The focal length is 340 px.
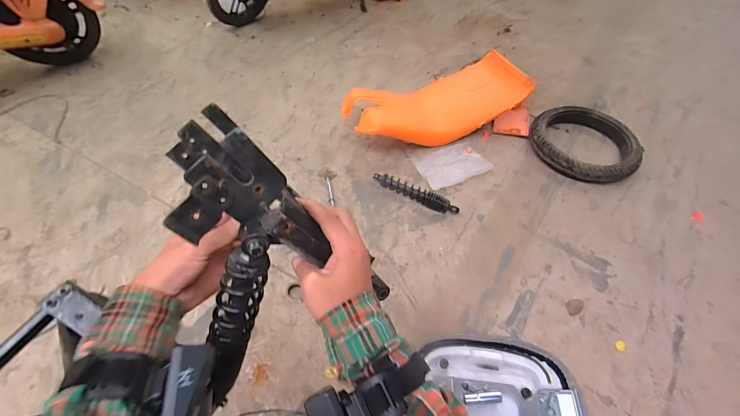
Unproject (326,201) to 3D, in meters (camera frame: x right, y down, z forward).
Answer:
(-0.138, -0.022, 1.075)

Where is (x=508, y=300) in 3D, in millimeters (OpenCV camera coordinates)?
(367, 245, 892)

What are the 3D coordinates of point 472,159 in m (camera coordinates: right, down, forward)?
(0.362, -0.169, 1.187)

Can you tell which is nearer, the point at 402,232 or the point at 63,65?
the point at 402,232

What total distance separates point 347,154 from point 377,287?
0.767 metres

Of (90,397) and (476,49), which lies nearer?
(90,397)

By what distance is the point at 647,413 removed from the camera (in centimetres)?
75.6

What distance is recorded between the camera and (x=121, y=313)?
0.299 metres

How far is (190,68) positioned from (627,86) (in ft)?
6.493

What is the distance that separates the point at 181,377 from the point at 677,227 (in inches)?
55.25

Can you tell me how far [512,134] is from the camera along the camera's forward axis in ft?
4.206

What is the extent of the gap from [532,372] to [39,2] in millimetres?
2040

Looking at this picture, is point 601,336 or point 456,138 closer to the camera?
point 601,336

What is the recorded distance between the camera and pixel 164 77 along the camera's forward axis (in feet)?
4.823

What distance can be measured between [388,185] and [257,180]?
0.801 meters

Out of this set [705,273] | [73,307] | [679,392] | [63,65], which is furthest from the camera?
[63,65]

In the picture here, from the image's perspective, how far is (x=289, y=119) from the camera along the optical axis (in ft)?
4.312

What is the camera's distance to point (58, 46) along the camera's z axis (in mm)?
1409

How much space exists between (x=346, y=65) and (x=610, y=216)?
1.224m

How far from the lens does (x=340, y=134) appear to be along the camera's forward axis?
1.272 m

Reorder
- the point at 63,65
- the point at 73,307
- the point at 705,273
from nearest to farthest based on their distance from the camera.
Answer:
the point at 73,307, the point at 705,273, the point at 63,65

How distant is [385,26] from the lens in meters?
1.829

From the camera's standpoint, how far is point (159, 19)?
181.7 centimetres
